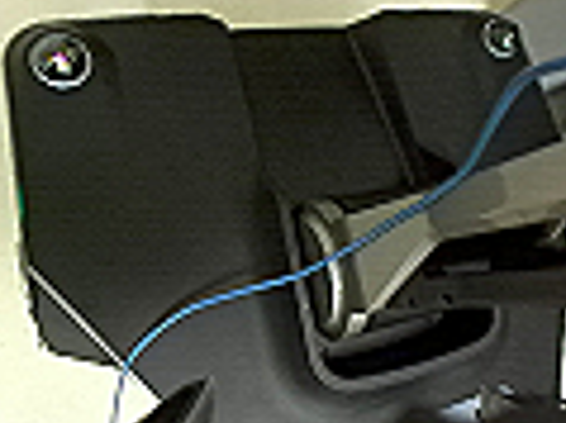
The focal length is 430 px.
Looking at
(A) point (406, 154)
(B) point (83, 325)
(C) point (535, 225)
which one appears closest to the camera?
(C) point (535, 225)

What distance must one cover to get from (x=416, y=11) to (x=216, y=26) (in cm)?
26.6

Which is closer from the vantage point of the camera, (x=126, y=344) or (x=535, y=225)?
(x=535, y=225)

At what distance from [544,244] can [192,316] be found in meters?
0.271

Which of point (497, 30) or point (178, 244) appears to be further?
point (497, 30)

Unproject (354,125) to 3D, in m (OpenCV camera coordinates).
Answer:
(0.085, -0.102, 0.517)

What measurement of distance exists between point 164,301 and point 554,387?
0.423 meters

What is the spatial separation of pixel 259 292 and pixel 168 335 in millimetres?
86

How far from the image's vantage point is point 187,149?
418 mm

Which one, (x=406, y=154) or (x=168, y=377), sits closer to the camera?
(x=168, y=377)

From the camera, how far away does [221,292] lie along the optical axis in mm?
384

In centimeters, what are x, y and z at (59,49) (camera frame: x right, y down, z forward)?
(-20.7, -15.0, 39.6)

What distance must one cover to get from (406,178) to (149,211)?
0.293m

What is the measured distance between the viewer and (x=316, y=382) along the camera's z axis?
1.237 feet

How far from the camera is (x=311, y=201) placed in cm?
37.2

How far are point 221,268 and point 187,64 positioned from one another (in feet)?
0.701

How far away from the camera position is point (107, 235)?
382 millimetres

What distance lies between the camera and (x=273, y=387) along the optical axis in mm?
373

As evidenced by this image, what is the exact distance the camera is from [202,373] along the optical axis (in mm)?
366

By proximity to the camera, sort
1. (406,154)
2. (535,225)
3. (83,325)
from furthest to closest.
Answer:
(406,154), (83,325), (535,225)

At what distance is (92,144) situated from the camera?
15.73 inches

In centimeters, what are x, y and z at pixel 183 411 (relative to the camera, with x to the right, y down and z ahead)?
(-2.3, 4.6, 10.0)

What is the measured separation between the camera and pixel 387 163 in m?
0.512
